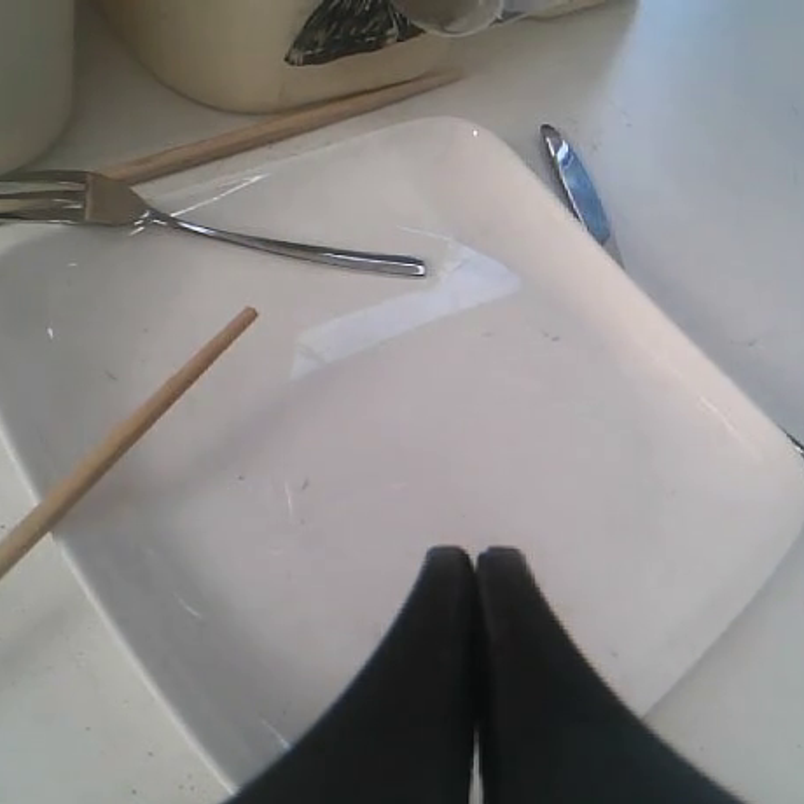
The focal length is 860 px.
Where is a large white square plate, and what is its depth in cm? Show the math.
Pixel: (481, 422)
Opposite edges: (57, 539), (714, 364)
Apparent size = √((714 − 57)² + (539 − 364)²) = 680 px
Real size ≈ 24.4 cm
Depth = focal length × real size / apparent size = 860 × 24.4 / 680 = 30.9 cm
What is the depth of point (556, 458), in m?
0.31
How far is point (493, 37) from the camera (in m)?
0.47
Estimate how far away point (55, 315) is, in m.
0.29
